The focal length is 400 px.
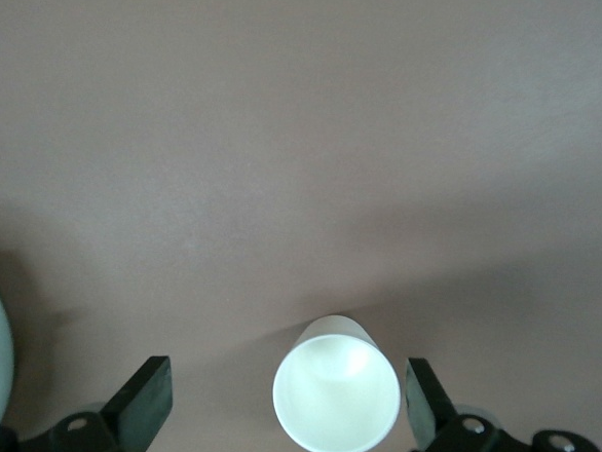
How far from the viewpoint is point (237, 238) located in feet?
1.061

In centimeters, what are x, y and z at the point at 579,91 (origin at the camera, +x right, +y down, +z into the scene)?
(21.6, -10.4, 30.0)

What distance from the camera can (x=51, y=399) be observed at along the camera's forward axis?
0.340m

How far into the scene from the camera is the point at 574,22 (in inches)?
11.73

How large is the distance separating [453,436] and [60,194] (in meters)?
0.342

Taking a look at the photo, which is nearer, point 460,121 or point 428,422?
point 428,422

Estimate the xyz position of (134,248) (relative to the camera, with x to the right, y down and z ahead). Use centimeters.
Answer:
(-13.7, 1.8, 33.0)

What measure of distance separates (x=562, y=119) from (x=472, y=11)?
10.9cm

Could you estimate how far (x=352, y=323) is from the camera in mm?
300

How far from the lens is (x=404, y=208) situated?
31.3 centimetres

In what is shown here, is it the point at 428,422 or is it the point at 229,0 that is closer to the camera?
the point at 428,422

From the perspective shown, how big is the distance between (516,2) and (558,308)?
0.241 m

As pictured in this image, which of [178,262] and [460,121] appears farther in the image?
[178,262]

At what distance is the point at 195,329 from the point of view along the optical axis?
32.9 cm

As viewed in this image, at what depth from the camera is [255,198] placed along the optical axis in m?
0.321

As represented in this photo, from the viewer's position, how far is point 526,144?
0.998 ft

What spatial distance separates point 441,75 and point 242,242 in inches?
8.05
